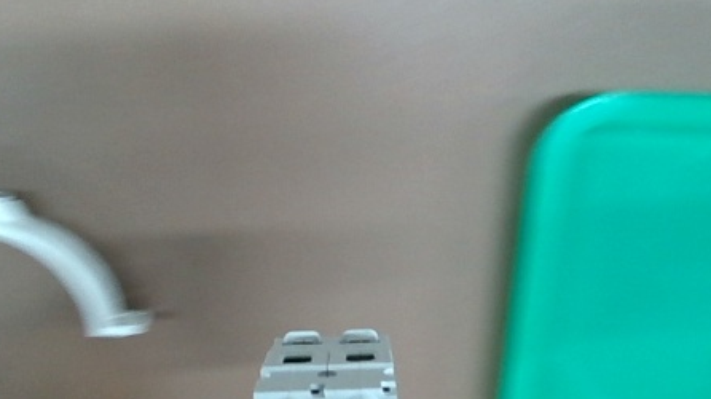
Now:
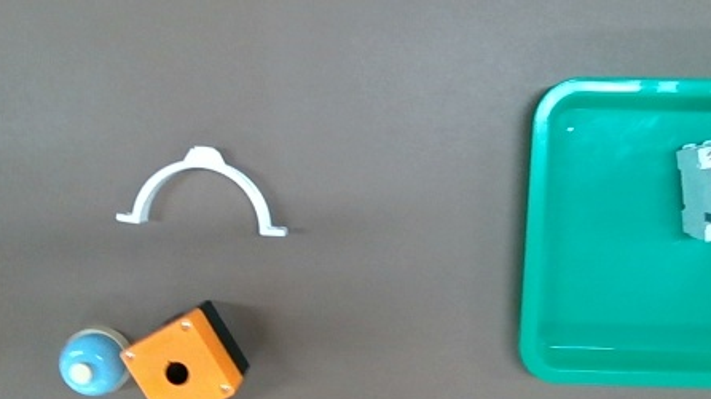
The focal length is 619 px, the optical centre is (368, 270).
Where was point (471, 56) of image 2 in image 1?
[436, 43]
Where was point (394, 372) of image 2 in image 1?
out of view
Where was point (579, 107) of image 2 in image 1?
[603, 130]
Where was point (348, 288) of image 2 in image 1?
[245, 392]
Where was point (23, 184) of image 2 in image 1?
out of view
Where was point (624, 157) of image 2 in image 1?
[660, 204]
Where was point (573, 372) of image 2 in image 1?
out of view
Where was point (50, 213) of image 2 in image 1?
out of view
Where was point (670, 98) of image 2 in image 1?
out of view
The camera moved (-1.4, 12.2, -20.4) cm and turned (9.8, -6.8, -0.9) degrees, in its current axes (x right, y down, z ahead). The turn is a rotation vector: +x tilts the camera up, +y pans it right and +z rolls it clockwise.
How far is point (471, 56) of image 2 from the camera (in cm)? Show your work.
Same point in image 1: (436, 43)
Lens distortion: small
With the camera's turn undone = (436, 43) rotated by (-9.8, 6.8, 0.9) degrees = (510, 156)
Shift in y = 156 - 56 = 100 px
Pixels from centre = 156 - 270 = -114 px
Depth = (focal length * move down - pixels from centre * move ahead) / shift = (619 * 12.2 - (-114) * (-20.4)) / 100 = (7551.8 - 2325.6) / 100 = 5226.2 / 100 = 52.3 cm
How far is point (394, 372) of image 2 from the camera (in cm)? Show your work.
Same point in image 1: out of view, so can't triangulate
Depth ~ 58.8 cm
